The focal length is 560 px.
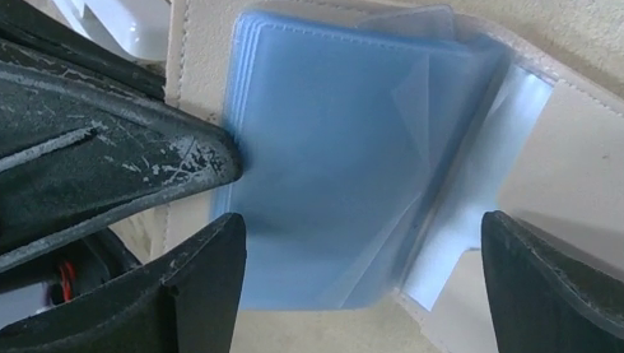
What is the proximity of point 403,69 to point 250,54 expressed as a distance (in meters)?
0.036

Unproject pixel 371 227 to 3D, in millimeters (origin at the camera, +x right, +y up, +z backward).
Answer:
(18, -15, -161)

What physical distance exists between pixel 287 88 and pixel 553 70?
0.068m

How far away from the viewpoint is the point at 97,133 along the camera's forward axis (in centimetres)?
13.6

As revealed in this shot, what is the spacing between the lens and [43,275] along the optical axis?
420mm

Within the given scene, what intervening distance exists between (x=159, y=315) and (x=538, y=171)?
100 mm

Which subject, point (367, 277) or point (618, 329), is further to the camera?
point (367, 277)

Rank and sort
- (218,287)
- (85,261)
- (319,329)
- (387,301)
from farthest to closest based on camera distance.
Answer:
(85,261), (319,329), (387,301), (218,287)

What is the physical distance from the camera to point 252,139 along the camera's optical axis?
0.452ft

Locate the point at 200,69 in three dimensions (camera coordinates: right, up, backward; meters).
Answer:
(-0.026, 0.025, -0.132)

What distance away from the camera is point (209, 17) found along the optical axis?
0.411ft

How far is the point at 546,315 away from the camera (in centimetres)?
9.3

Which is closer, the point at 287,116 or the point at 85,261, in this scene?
the point at 287,116

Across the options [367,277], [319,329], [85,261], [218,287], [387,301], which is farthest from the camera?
[85,261]

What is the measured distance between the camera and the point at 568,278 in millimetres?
92

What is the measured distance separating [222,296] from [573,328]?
76mm

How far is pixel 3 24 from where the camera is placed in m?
0.138

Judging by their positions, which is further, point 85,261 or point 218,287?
point 85,261

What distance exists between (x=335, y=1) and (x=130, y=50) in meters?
0.154

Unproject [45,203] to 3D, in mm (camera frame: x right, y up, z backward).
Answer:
(-67, -7, -147)

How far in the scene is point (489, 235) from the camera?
0.137 meters

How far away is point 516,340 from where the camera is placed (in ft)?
0.371
